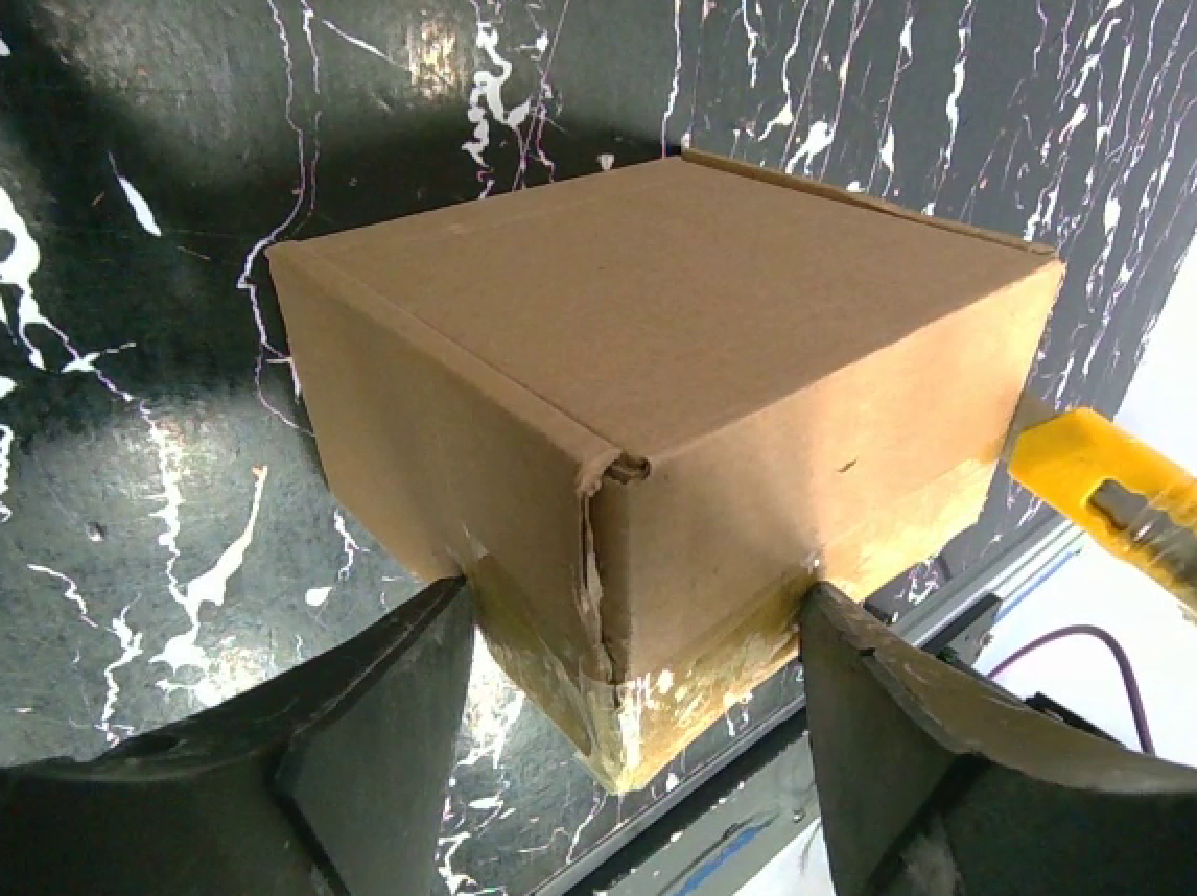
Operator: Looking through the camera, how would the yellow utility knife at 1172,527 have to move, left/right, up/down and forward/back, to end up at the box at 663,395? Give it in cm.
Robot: left by 9.6 centimeters, up by 1.9 centimeters, back by 4.6 centimeters
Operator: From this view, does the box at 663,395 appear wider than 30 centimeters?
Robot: no
